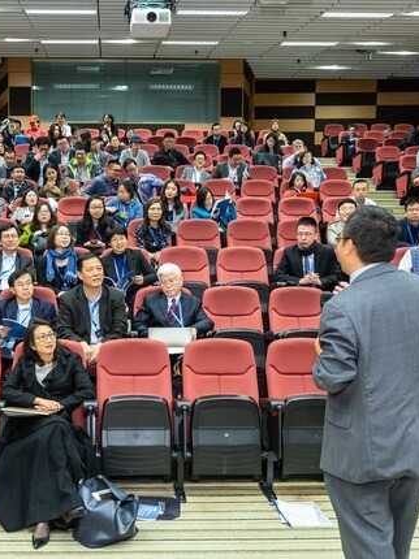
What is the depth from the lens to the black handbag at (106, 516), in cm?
306.8
